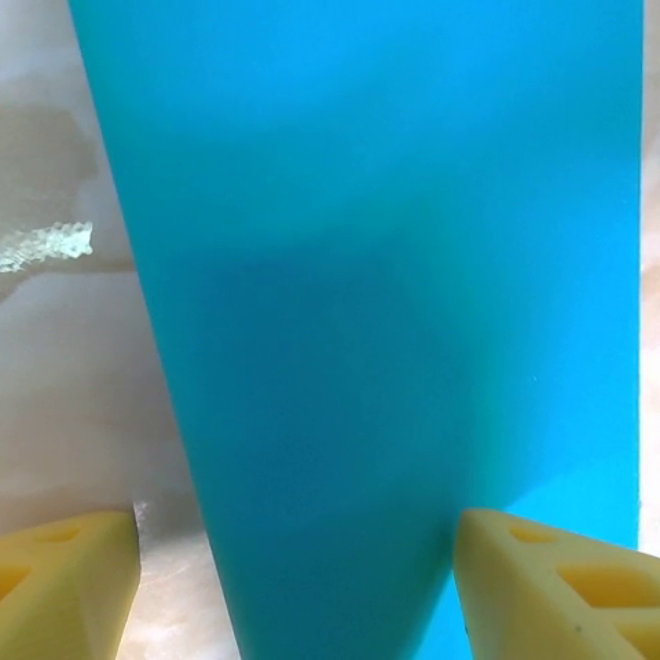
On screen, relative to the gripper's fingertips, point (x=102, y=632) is lower.
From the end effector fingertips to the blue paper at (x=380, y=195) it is 5.9 centimetres.
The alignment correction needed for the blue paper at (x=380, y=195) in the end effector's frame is 1.4 centimetres right and 5.4 centimetres up.
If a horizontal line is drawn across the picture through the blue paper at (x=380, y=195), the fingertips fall below it.
